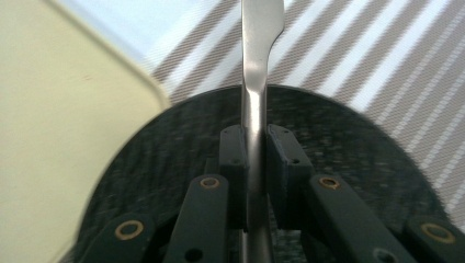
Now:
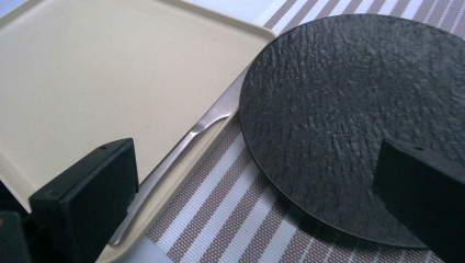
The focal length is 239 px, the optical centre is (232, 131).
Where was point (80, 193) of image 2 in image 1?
on the gripper
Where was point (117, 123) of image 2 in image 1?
out of view
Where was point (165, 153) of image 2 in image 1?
out of view
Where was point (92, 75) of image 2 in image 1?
out of view
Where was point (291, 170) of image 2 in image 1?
out of view
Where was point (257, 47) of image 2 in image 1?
[143, 103]
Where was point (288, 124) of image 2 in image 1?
out of view
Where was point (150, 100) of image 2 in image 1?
out of view
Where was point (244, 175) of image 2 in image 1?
out of view
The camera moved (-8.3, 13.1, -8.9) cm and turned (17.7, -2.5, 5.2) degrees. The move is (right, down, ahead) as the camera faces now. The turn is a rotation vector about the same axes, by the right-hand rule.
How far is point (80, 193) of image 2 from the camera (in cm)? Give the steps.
Same point in image 1: it moves with the camera, so can't triangulate
Depth ≈ 6.0 cm
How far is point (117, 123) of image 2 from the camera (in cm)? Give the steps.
Same point in image 1: out of view, so can't triangulate
Depth ≈ 23.8 cm
